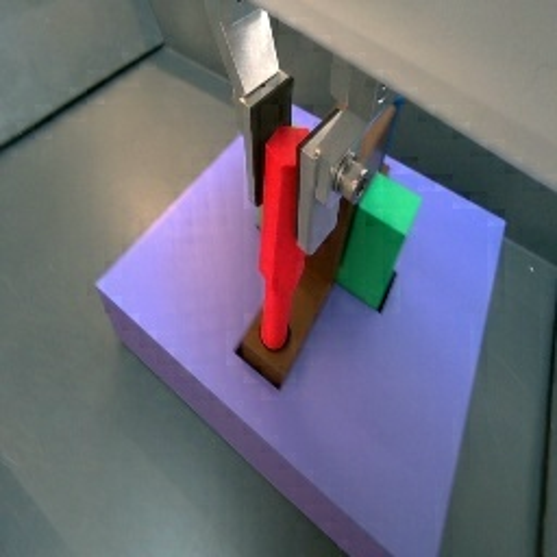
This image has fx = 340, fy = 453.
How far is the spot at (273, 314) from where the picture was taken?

18.5 cm

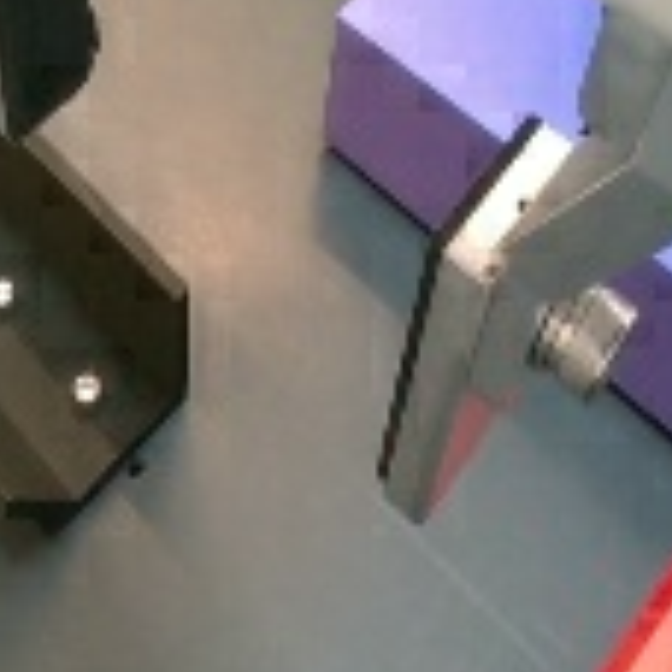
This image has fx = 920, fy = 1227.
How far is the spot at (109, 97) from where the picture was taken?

42.7 cm

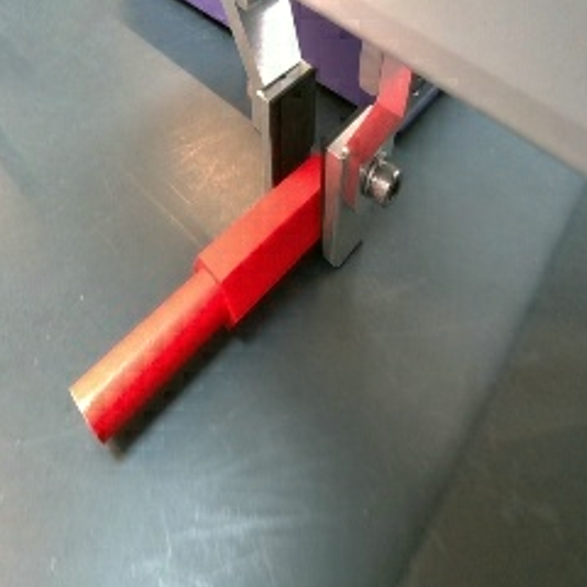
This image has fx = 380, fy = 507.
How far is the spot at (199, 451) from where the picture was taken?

11.1 cm

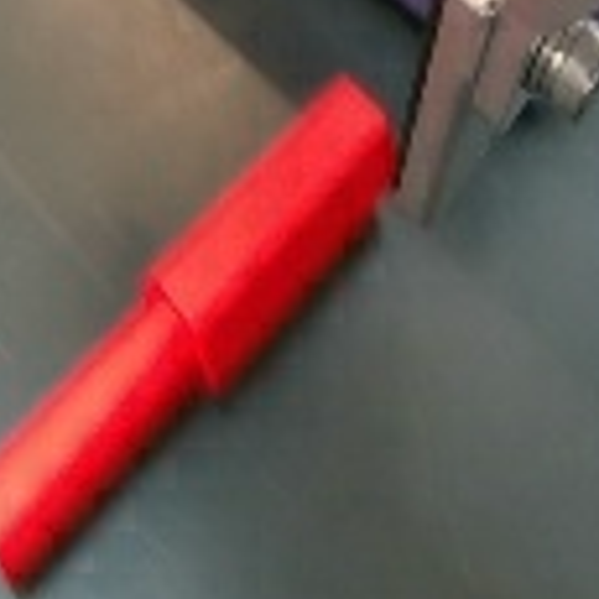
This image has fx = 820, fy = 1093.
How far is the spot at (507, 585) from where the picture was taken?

15.8 cm

